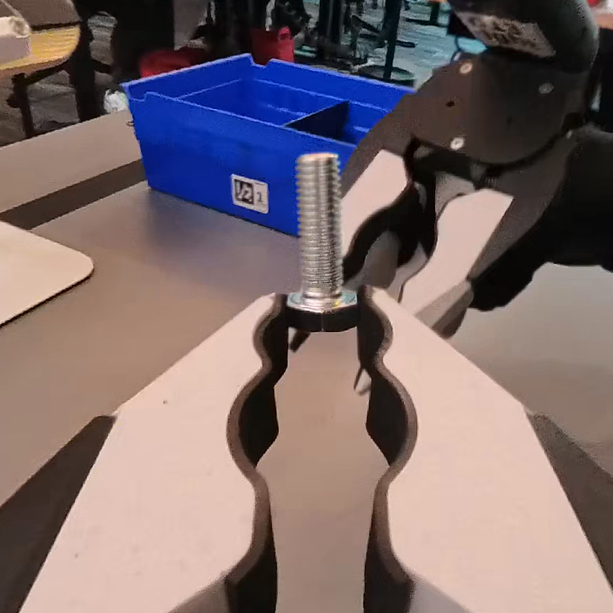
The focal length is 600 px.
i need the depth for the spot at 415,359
approximately 10.6 cm
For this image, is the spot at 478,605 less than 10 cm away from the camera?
yes
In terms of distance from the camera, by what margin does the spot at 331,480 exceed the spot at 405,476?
approximately 24.9 cm
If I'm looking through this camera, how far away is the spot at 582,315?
approximately 49.5 cm
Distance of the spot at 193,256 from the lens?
approximately 53.6 cm
